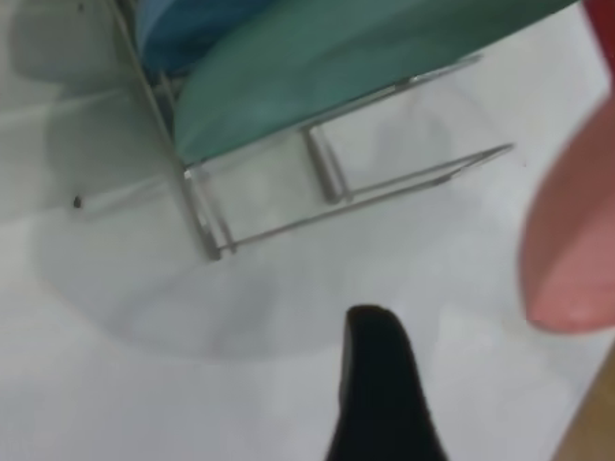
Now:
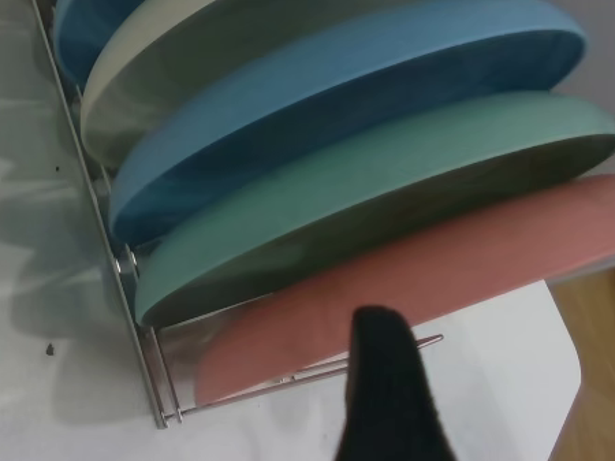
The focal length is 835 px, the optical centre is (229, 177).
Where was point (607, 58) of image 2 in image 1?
out of view
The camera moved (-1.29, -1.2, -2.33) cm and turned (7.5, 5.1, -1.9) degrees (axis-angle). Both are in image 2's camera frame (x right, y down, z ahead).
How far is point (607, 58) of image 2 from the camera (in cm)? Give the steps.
Match in image 1: out of view, so can't triangulate
Estimated depth ≈ 81.8 cm
